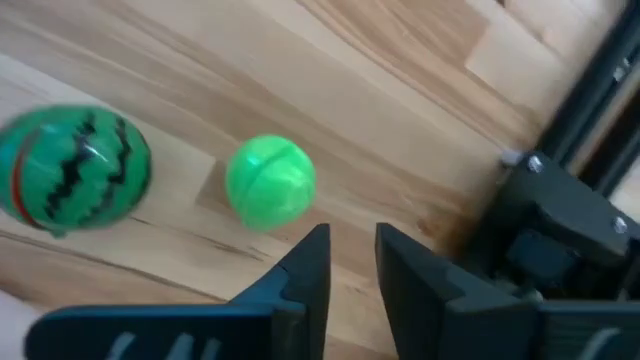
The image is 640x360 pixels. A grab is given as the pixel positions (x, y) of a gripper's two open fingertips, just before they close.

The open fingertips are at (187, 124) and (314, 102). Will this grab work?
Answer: No

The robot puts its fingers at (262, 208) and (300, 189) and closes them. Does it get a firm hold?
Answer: No

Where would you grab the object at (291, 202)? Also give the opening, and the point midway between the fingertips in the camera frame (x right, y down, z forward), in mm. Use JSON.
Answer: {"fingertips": [[208, 189], [326, 160]], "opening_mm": 72, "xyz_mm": [-33, -4, 192]}

